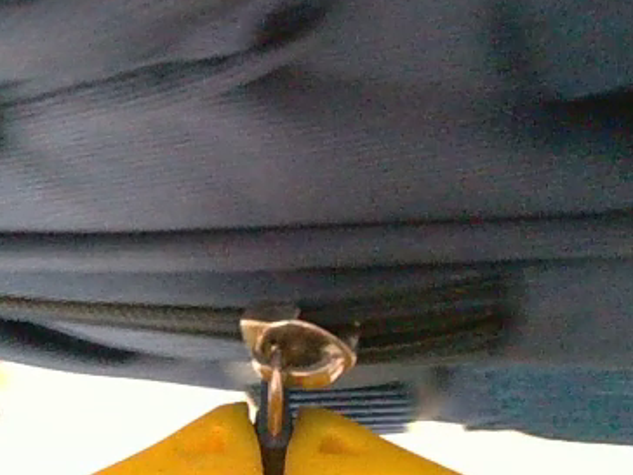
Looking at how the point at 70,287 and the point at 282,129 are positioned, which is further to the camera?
the point at 70,287

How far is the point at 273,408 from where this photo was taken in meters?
0.090

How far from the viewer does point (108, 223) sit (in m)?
0.089

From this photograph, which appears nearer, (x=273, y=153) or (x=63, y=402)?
(x=273, y=153)

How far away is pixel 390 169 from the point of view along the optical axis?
0.083 meters

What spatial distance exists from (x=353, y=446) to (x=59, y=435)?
239mm

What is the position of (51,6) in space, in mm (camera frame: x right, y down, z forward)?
(-26, -23, 64)

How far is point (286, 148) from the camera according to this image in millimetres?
80

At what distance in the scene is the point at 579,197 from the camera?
0.276 ft

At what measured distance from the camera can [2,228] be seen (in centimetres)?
9.2

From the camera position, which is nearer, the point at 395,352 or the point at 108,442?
the point at 395,352

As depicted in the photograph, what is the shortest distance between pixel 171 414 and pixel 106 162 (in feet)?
0.657

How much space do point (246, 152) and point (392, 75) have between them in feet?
0.062

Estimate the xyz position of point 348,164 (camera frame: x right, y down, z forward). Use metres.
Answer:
(0.004, -0.009, 0.082)

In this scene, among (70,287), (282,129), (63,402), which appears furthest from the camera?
(63,402)

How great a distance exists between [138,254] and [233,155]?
20 mm

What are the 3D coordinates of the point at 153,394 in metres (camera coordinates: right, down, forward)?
(-0.062, 0.059, 0.261)

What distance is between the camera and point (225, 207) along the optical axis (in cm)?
8.6

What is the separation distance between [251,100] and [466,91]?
0.083 ft

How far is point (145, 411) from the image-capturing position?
0.873 ft

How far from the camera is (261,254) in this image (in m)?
0.089

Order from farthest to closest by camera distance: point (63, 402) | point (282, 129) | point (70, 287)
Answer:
point (63, 402) > point (70, 287) > point (282, 129)

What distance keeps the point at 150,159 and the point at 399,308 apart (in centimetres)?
4.2
